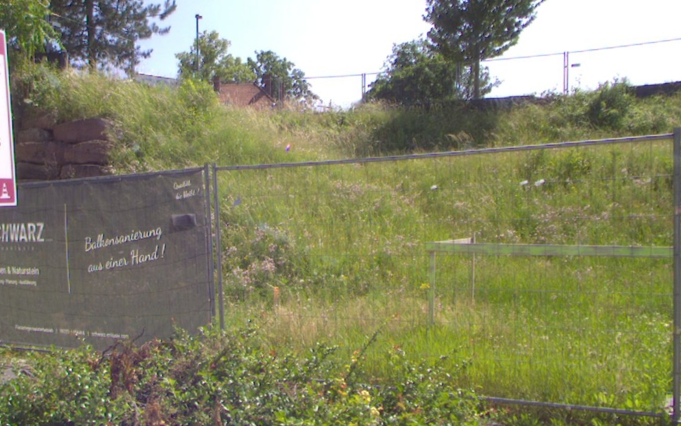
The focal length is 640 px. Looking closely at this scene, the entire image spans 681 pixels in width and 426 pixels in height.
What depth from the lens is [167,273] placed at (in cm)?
576

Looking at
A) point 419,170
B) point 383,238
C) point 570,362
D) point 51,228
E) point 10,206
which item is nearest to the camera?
point 10,206

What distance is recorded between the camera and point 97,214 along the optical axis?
608 cm

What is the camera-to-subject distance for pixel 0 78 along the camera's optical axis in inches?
164

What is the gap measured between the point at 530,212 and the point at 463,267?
3464 millimetres

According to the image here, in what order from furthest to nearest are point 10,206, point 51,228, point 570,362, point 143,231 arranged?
point 51,228 → point 143,231 → point 570,362 → point 10,206

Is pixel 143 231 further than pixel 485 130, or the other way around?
pixel 485 130

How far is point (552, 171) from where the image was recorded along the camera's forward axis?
1546 cm

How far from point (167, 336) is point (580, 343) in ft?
12.6

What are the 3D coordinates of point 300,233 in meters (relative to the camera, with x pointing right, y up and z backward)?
(-0.69, -0.33, -11.00)

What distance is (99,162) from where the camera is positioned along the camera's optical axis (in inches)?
514

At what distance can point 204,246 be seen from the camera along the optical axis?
5.70m

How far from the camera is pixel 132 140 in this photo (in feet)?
44.5

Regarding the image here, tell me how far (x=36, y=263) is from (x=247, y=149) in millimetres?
8254

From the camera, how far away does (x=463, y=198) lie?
508 inches

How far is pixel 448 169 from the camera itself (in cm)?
1634

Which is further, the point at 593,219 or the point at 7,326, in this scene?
the point at 593,219

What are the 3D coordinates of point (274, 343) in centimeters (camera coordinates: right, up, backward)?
(-72, -136, -687)

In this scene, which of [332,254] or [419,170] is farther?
[419,170]

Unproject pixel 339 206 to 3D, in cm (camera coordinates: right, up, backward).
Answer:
(-5, 13, -1233)

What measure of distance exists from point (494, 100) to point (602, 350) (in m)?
18.5

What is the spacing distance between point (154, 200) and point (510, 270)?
655 centimetres

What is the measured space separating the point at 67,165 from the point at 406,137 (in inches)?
485
